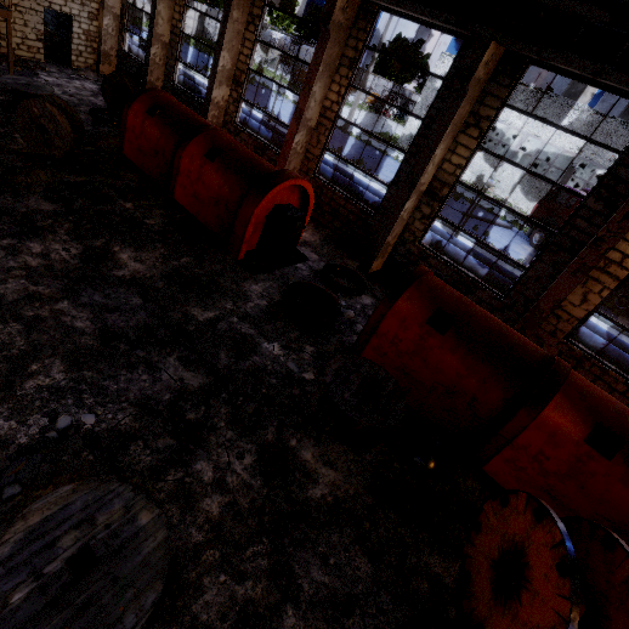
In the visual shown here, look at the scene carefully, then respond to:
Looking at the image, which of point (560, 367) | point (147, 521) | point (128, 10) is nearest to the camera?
point (147, 521)

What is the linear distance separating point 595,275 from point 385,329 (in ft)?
18.2

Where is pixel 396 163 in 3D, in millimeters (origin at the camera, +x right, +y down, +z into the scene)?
(6231, -11733, 29706)

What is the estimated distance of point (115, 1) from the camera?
17.0 m

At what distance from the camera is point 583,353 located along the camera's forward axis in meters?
10.2

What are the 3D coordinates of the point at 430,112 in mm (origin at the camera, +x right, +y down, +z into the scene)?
(3173, -5613, 10628)

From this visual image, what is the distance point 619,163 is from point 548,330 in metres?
4.16

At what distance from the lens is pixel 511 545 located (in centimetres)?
526

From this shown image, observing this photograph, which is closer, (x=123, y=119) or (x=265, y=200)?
(x=265, y=200)

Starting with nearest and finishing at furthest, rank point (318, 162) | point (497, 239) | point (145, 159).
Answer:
1. point (145, 159)
2. point (318, 162)
3. point (497, 239)

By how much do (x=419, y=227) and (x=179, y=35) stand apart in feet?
44.0

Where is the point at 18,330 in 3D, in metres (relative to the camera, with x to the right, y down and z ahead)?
(-4.76, 0.25, 5.96)

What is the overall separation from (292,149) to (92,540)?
12.0m

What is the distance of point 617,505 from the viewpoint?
6426 mm

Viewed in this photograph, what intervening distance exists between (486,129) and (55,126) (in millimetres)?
11618

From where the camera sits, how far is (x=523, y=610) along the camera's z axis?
476cm

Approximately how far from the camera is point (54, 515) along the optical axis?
151 inches

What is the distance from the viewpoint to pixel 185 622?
4.25 m

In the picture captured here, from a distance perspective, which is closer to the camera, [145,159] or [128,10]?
[145,159]

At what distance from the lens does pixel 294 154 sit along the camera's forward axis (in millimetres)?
13042

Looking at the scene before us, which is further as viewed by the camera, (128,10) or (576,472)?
(128,10)

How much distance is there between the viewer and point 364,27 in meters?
11.0

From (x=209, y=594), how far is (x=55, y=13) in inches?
1190
